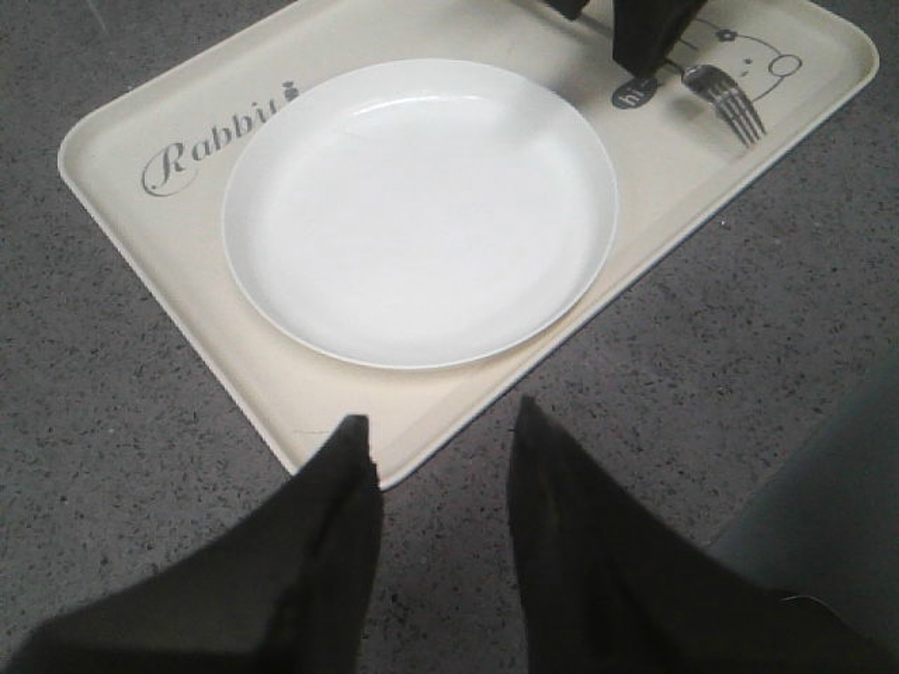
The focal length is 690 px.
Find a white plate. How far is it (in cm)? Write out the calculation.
Pixel: (419, 214)
Edge pixels: (224, 214), (615, 214)
Size in pixels = 615 - 224 = 391 px
True size ≈ 18.2 cm
Distance from the camera = focal length × true size / size in pixels = 690 × 18.2 / 391 = 32.1 cm
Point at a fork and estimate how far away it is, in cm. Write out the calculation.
Pixel: (707, 80)
Edge pixels: (693, 66), (761, 135)
Size in pixels = √((761 - 693)² + (135 - 66)²) = 97 px
True size ≈ 5.0 cm
Distance from the camera = focal length × true size / size in pixels = 690 × 5.0 / 97 = 35.6 cm
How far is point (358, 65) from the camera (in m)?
0.40
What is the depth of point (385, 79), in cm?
37.2
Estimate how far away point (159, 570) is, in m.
0.26
